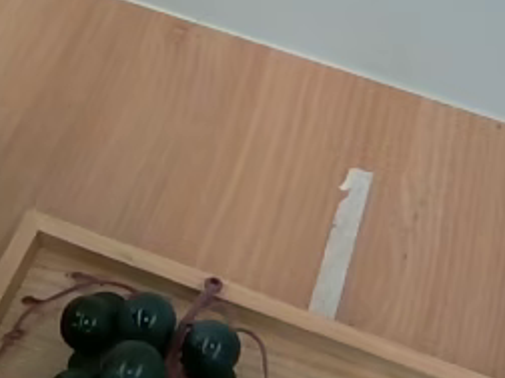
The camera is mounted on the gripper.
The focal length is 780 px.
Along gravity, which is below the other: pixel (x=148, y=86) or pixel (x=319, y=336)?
pixel (x=148, y=86)
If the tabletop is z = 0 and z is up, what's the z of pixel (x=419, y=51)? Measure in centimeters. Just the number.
2.8
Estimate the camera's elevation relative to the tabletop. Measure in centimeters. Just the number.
30.9
